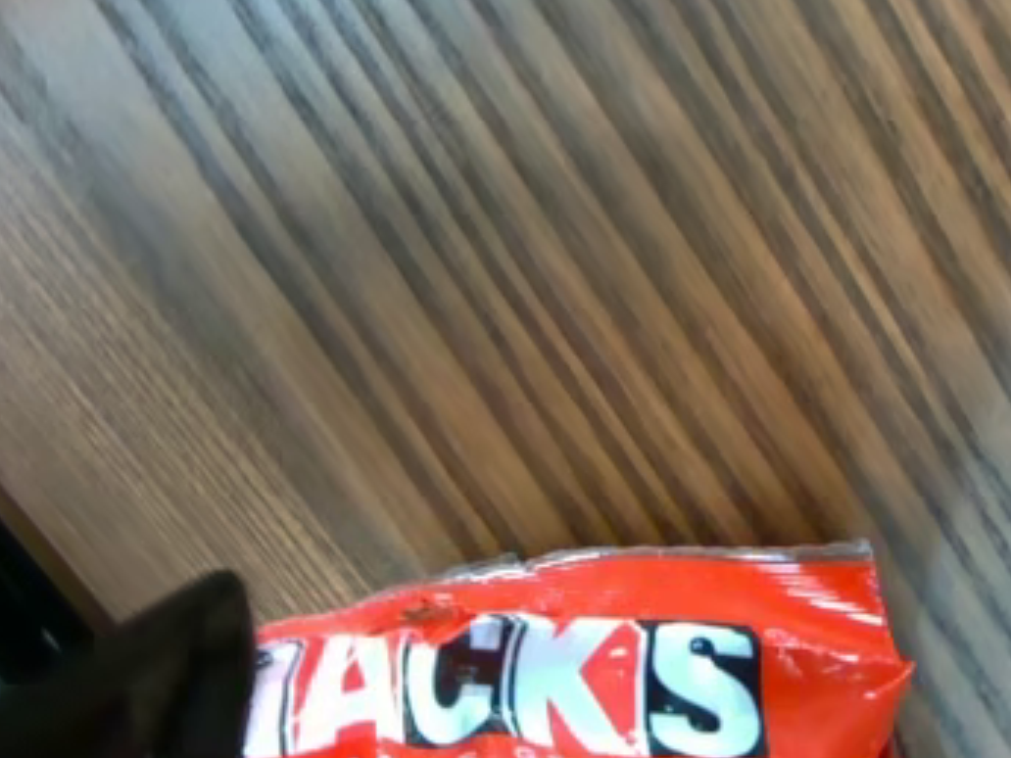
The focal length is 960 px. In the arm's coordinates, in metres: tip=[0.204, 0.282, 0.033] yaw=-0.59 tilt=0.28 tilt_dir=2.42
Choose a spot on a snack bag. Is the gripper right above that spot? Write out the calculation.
Snack bag: pixel (601, 668)
Spot straight below the gripper: (737, 401)
Offset right in the image ~ -0.010 m
Offset up in the image ~ -0.024 m
Image right, in the arm's axes = (cos(yaw), sin(yaw)) = (cos(-0.59), sin(-0.59)) = (0.831, -0.556)
Image up, in the arm's axes = (-sin(yaw), cos(yaw)) = (0.556, 0.831)
Move = offset right * image right + offset up * image up = -0.010 * (0.831, -0.556) + (-0.024) * (0.556, 0.831) = (-0.022, -0.014) m
Goal = tip + move = (0.204, 0.282) + (-0.022, -0.014) = (0.182, 0.268) m
Length of the move = sqrt((-0.022)**2 + (-0.014)**2) = 0.026 m
Lined up (within 0.02 m)? 0.026 >= 0.02, so no
